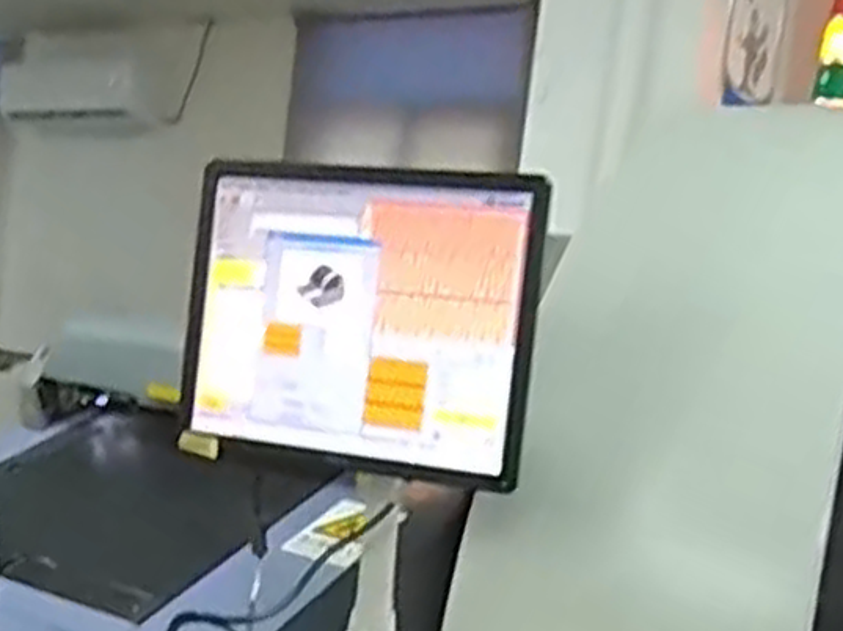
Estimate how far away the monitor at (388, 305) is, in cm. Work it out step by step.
Edges: (186, 326), (535, 326)
True size ≈ 35.8 cm
Size in the image = 535 - 186 = 349 px
Focal length ≈ 1090 px
Depth = focal length × true size / size in the image = 1090 × 35.8 / 349 = 111.8 cm
